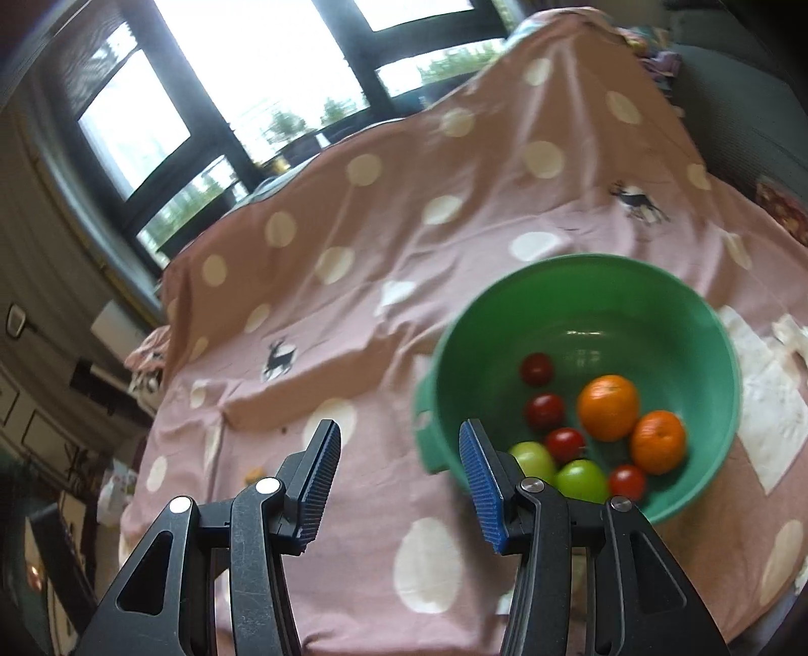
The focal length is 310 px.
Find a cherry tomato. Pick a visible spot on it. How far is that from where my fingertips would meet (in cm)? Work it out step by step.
Where the fingertips would meet: pixel (405, 432), depth ≈ 12.9 cm
Cherry tomato: pixel (537, 370), depth ≈ 23.2 cm
Forward = object depth − fingertip depth = 23.2 − 12.9 = 10.3 cm
Right of the fingertips ≈ 10.6 cm
Down from the fingertips ≈ -1.8 cm
Total distance = √(forward² + right² + down²) = √(10.3² + 10.6² + (-1.8)²) = 14.9 cm
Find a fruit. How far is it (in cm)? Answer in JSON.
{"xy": [610, 399], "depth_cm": 17.0}
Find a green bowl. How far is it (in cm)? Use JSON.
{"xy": [601, 315], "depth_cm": 23.0}
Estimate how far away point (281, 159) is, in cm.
108.1
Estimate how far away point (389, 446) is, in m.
0.267
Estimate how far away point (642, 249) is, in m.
0.288
